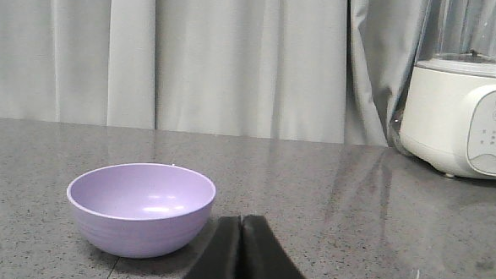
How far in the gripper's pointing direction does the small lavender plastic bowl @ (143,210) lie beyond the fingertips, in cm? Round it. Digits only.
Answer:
29
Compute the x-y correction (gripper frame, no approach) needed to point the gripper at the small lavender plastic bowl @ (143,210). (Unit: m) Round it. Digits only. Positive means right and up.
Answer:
-0.10, -0.15
